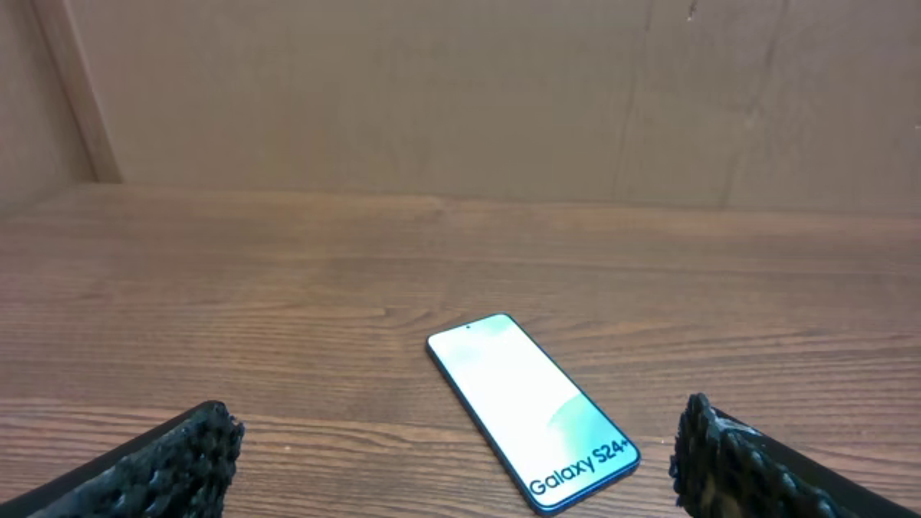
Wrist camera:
Tell me the distance from the camera to the phone seen at 530,410. Answer: 304 millimeters.
What direction, left or right, puts the gripper in line with the phone seen at 530,410? Answer: Right.
